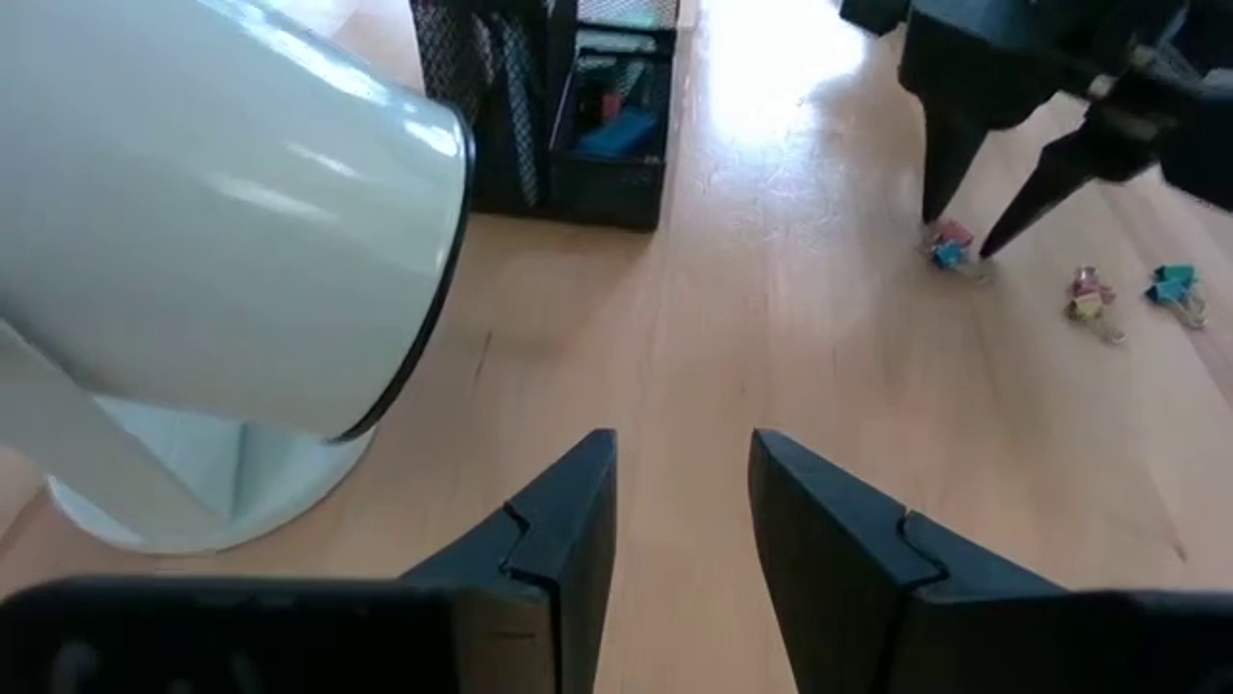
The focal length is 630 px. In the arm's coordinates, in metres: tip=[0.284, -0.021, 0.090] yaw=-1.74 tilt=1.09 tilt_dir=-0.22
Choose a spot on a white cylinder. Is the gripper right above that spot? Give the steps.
White cylinder: pixel (234, 176)
Going straight down, the gripper lands at: (631, 644)
Error right in the picture ≈ -0.091 m
Error up in the picture ≈ 0.052 m
Picture right, in the arm's axes = (cos(yaw), sin(yaw)) = (cos(-1.74), sin(-1.74)) = (-0.168, -0.986)
Picture up, in the arm's axes = (-sin(yaw), cos(yaw)) = (0.986, -0.168)
Move = error right × picture right + error up × picture up = -0.091 × (-0.168, -0.986) + 0.052 × (0.986, -0.168) = (0.067, 0.081) m
Target = tip + move = (0.284, -0.021) + (0.067, 0.081) = (0.351, 0.060) m
Distance to move = √(0.067² + 0.081²) = 0.105 m
Lined up (within 0.02 m)? 0.105 ≥ 0.02, so no
